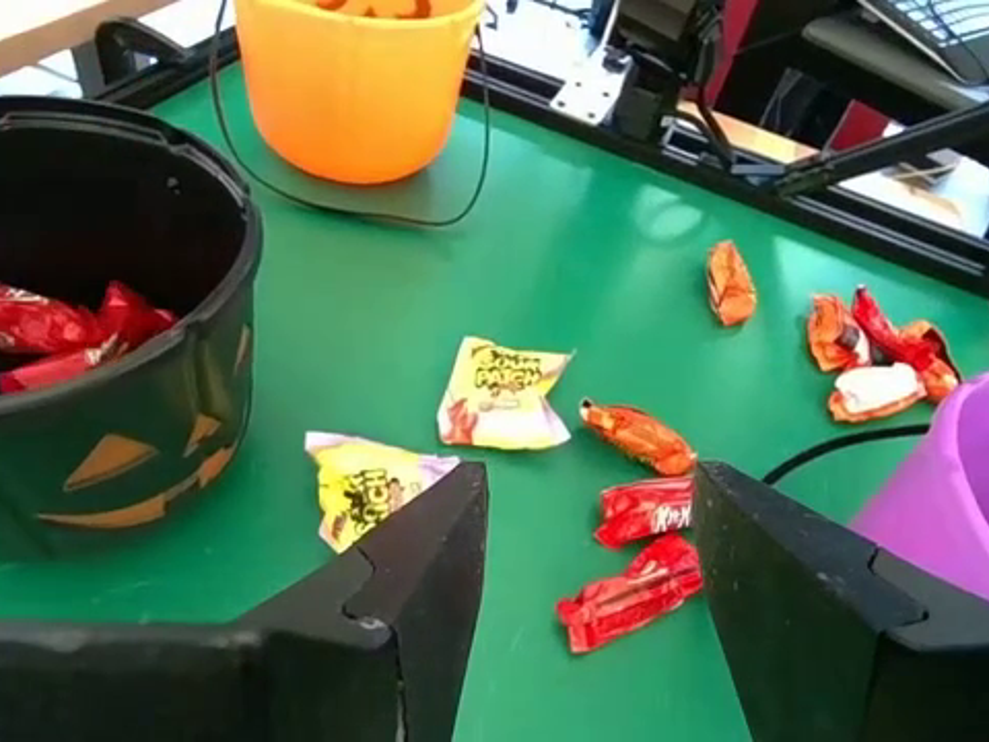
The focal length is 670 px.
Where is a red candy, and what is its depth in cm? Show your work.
Location: (621, 600)
Edge pixels: (618, 576), (648, 623)
Span in pixels = sqrt((648 - 618)**2 + (623 - 576)**2) = 56 px
Actual span ~ 2.7 cm
Distance from the camera = focal length * actual span / span in pixels = 670 * 2.7 / 56 = 32.3 cm
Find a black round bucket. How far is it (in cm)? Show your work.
Location: (44, 194)
Edge pixels: (51, 99), (51, 555)
Span in pixels = 555 - 99 = 456 px
Actual span ~ 19.4 cm
Distance from the camera = focal length * actual span / span in pixels = 670 * 19.4 / 456 = 28.5 cm
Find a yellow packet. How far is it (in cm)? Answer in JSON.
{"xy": [493, 413], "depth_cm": 37.4}
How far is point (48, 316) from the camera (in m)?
0.313
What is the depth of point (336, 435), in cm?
33.6
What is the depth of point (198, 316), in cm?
21.7
